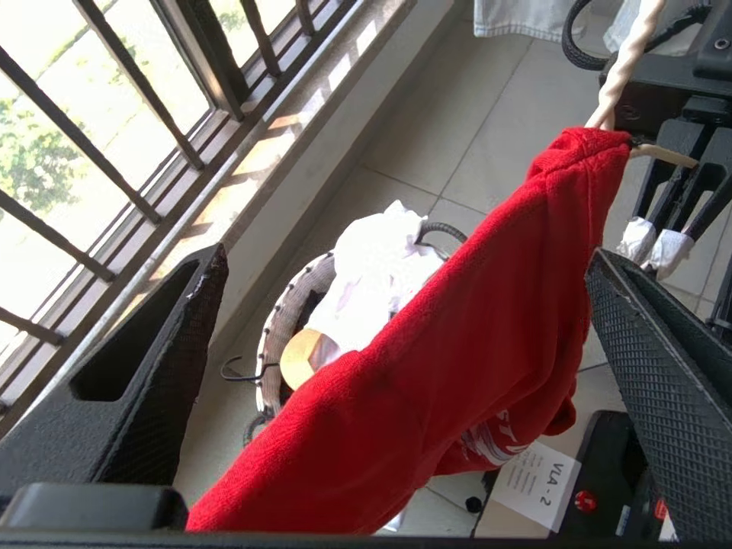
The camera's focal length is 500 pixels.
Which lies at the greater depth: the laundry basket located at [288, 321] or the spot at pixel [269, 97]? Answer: spot at pixel [269, 97]
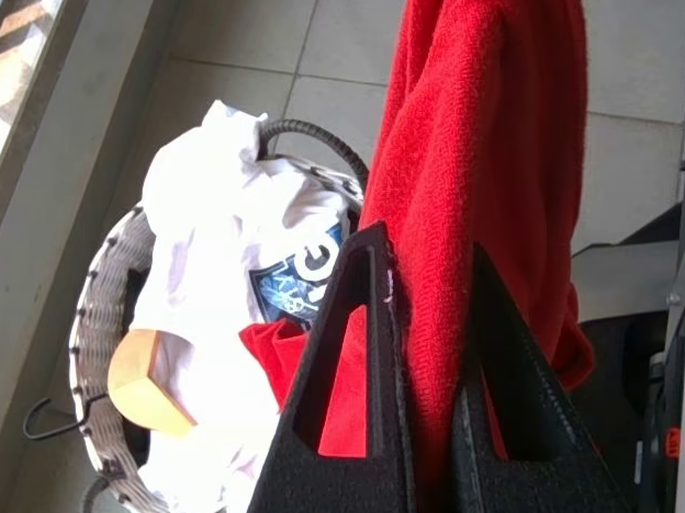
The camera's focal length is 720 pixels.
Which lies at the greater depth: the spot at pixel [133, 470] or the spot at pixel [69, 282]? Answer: spot at pixel [69, 282]
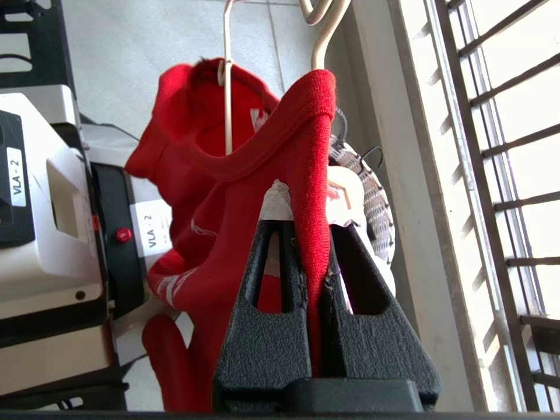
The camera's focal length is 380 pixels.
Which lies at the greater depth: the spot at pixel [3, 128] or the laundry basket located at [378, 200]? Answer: laundry basket located at [378, 200]
